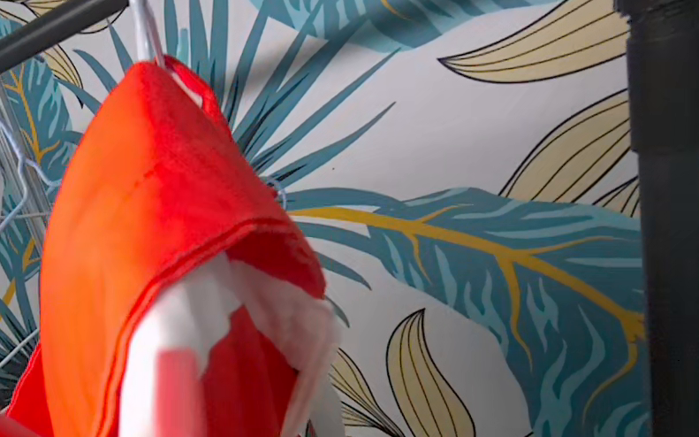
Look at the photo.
Query: Which one's nearer, the spot at (x=60, y=149) or the spot at (x=662, y=369)?
Result: spot at (x=662, y=369)
Query: The spot at (x=662, y=369) from the spot at (x=573, y=41), distance in cm?
Result: 32.1
Query: depth from camera for the spot at (x=573, y=41)
Use cm.
Result: 58.5
Query: Of the spot at (x=608, y=295) and the spot at (x=328, y=255), is the latter farther from the camera? Yes or no?
Result: Yes
Query: please estimate depth for the spot at (x=427, y=247)
Use cm.
Result: 68.4
Query: From the camera's point of view, is the spot at (x=121, y=355) more than 20 cm away? Yes or no?
Result: No
